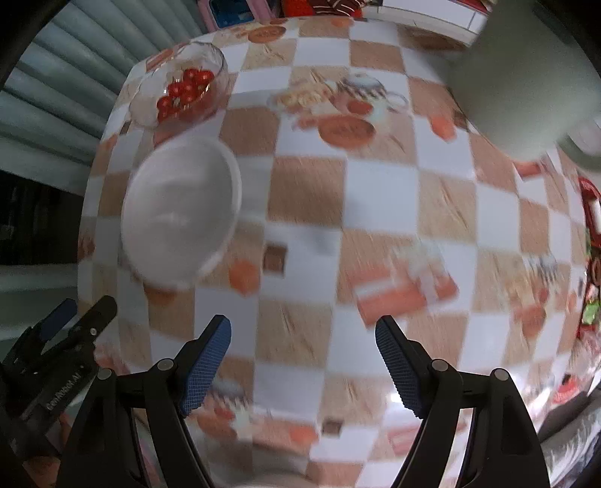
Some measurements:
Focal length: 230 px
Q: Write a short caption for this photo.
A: A robot gripper reaches over a checkered tablecloth with a white dish and a clear bowl of small red fruits.
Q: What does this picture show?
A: Seen from above, black gripper fingers hang over a table with a brown and white checkered cloth, holding a white round dish, a clear bowl of small red tomato-like fruits, and a pale grey-green container at the upper right.
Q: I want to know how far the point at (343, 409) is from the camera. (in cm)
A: That's 15.5 centimeters.
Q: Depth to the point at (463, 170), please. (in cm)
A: Somewhere near 14.6 centimeters.
